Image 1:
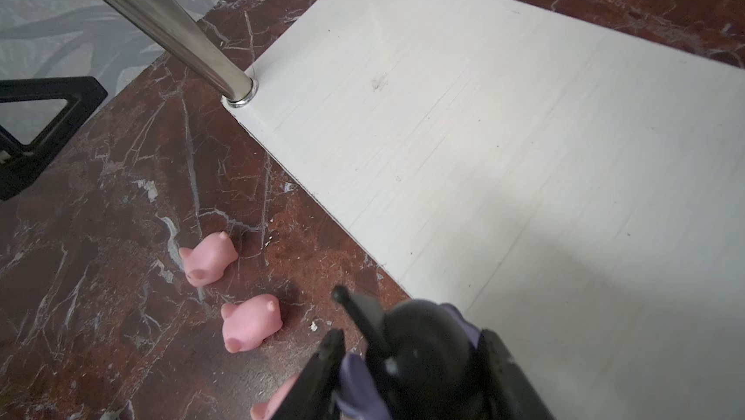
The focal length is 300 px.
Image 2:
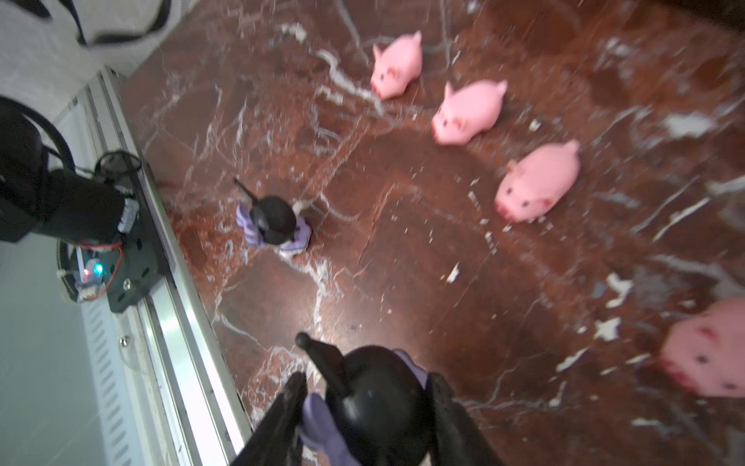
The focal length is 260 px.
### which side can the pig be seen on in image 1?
Left

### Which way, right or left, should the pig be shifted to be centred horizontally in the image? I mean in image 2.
Left

